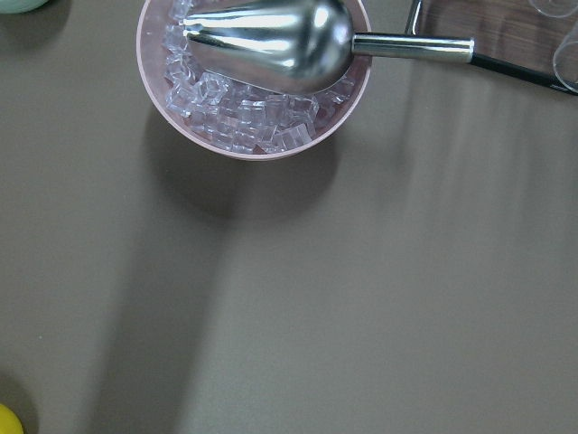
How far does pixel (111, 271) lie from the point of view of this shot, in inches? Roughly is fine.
17 in from the camera.

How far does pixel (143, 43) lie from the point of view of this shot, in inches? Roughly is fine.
14 in from the camera.

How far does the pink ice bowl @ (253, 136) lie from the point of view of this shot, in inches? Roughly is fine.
15 in from the camera.

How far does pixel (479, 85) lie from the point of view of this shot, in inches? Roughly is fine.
18 in from the camera.

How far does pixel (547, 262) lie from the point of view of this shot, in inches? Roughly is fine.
18 in from the camera.

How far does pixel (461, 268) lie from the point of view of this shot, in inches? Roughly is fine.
17 in from the camera.

